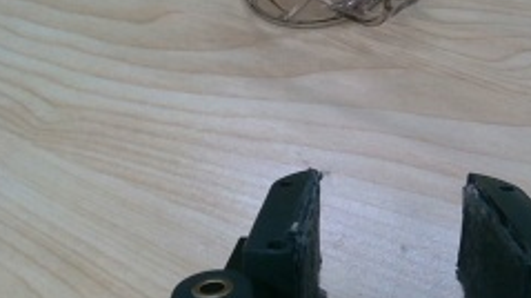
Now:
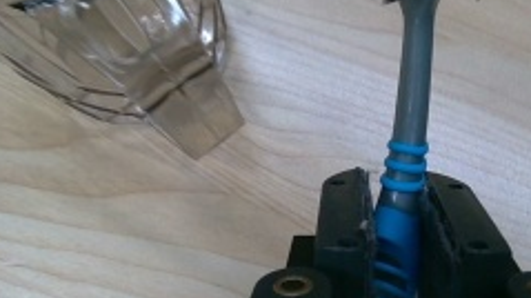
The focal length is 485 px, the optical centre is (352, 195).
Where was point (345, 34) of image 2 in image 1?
out of view
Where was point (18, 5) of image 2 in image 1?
out of view
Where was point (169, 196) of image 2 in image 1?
[350, 73]
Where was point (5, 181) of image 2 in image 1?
[196, 72]
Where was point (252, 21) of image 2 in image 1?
out of view
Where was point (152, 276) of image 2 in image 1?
[337, 133]
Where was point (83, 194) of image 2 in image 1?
[268, 76]
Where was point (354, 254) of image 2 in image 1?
on the gripper
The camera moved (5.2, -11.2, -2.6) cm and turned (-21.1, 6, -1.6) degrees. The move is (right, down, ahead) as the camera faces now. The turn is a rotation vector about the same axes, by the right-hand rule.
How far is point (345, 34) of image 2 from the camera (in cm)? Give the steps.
In image 1: out of view, so can't triangulate
Depth by eye ≈ 19.7 cm
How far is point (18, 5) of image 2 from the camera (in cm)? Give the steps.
In image 1: out of view, so can't triangulate
Depth by eye ≈ 10.4 cm
